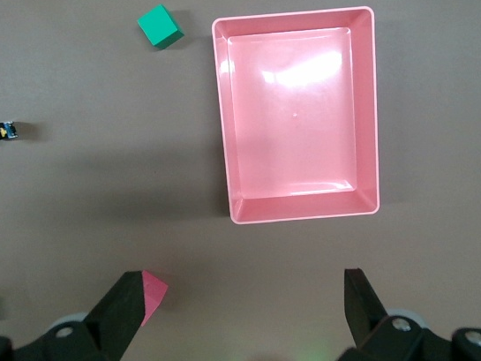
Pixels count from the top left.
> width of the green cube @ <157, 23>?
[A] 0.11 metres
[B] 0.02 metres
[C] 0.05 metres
C
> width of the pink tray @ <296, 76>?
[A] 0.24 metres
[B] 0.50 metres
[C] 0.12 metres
A
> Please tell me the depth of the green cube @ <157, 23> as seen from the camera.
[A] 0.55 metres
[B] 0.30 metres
A
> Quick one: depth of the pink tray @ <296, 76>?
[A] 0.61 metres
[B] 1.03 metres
A
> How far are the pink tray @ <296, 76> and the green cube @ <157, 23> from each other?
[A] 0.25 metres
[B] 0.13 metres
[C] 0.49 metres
A
